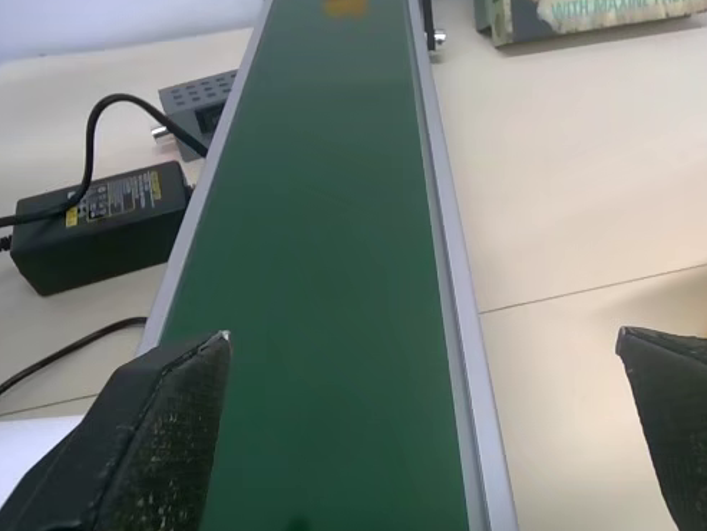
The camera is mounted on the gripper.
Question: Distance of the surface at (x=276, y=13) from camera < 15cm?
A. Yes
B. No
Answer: B

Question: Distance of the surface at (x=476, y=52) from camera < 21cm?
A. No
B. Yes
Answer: A

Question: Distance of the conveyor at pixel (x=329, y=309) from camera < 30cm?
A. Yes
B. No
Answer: A

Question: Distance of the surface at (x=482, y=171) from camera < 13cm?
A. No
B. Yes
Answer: A

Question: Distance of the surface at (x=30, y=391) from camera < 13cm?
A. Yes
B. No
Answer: B

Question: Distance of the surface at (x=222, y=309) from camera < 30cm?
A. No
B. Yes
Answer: B

